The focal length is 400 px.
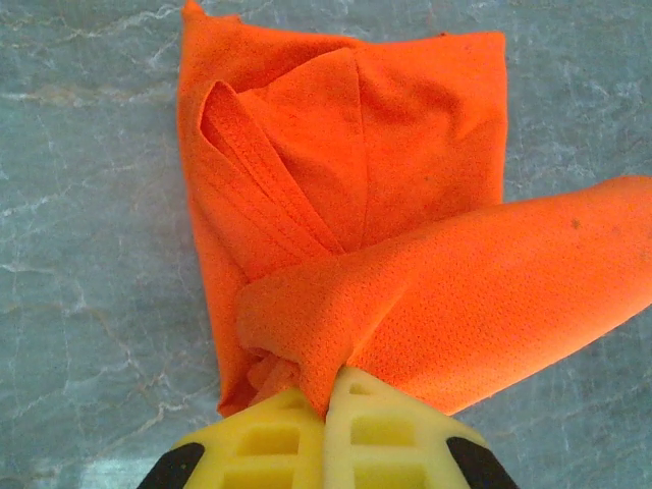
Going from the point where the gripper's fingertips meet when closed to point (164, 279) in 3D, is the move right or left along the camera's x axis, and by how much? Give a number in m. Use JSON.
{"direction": "left", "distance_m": 0.081}

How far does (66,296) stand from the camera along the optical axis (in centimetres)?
19.1

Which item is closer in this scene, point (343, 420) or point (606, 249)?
point (343, 420)

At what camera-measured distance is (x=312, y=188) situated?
0.211 metres

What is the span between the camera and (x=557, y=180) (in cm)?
28.9

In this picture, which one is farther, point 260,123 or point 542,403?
point 542,403

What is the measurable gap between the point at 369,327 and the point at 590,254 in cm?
8.5

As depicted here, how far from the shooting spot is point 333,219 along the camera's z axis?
0.705 ft

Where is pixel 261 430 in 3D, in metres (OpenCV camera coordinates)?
(-0.011, 0.033, 0.071)

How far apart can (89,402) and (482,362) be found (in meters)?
0.185

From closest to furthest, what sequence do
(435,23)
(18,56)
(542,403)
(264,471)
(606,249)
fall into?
(264,471), (606,249), (18,56), (435,23), (542,403)

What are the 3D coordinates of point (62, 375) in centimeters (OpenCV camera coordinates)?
(-12.4, 6.3, 19.1)

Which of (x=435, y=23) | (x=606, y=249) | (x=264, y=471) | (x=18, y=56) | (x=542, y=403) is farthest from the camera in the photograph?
(x=542, y=403)

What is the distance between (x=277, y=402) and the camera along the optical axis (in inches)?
3.05

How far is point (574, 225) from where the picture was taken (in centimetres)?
13.1

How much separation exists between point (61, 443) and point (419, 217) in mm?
216

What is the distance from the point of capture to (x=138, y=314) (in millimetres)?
201

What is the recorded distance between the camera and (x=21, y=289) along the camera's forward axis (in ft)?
0.608

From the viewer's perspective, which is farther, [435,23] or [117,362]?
[435,23]

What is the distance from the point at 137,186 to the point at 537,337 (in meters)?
0.186

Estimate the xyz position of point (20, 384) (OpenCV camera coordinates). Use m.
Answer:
(-0.140, 0.065, 0.186)

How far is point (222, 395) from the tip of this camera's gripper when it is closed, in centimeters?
12.8

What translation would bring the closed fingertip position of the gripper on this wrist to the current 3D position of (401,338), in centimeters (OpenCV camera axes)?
(2.0, -1.1, 0.9)

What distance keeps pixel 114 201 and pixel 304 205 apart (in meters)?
0.094

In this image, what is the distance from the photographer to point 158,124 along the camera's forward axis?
203 millimetres

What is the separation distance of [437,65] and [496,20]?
3.35 inches

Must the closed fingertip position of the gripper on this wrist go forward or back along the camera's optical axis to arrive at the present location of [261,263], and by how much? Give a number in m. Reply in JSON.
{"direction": "forward", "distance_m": 0.097}
